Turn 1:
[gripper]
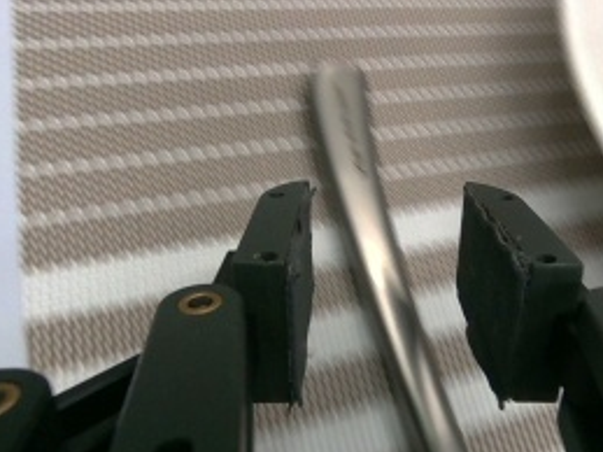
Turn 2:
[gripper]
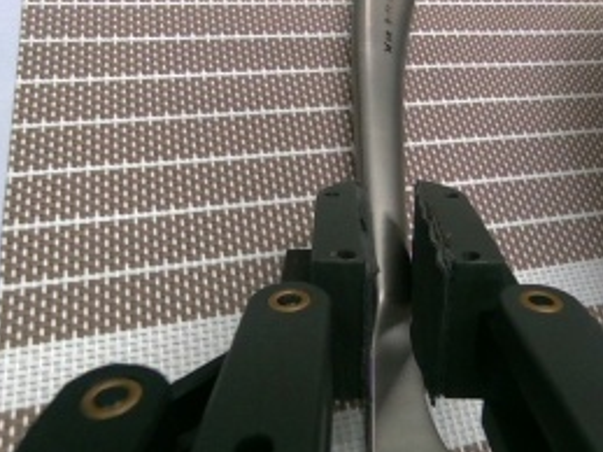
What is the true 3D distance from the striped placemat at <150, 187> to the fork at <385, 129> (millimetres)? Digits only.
54
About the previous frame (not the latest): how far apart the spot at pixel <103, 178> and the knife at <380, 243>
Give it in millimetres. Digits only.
69
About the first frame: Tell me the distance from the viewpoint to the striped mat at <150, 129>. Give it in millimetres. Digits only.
134
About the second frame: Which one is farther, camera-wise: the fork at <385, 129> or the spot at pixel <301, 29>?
spot at pixel <301, 29>
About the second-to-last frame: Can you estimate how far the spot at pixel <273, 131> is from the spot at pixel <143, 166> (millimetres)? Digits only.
35
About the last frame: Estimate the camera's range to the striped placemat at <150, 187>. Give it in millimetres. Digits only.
116
